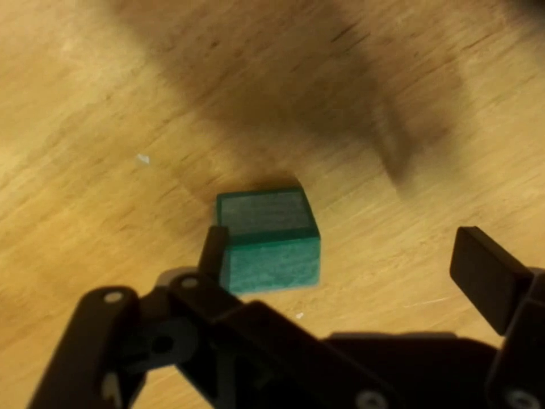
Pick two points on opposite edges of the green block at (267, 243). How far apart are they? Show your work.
True span ≈ 4.4 cm
Endpoints: (262, 190), (273, 290)
Apparent span = √((273 − 262)² + (290 − 190)²) = 101 px
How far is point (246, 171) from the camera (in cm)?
18.1
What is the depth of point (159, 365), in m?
0.11
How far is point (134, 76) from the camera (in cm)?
15.2
